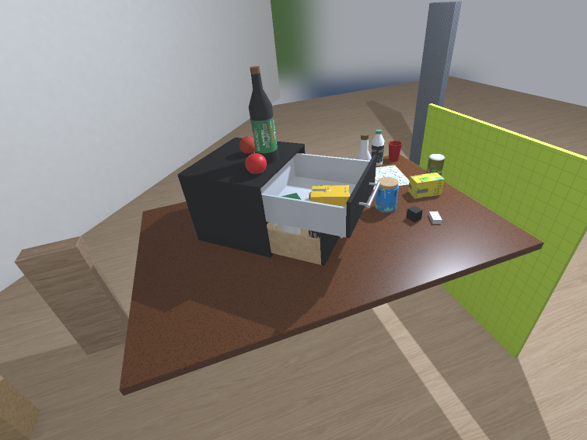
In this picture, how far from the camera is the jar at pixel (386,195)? 1.22 m
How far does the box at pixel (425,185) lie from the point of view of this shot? 1.31 m
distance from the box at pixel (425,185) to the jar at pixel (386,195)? 0.22 m
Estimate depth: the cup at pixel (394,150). 1.61 m
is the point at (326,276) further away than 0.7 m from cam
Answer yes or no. yes
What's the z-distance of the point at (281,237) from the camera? 1.05 m
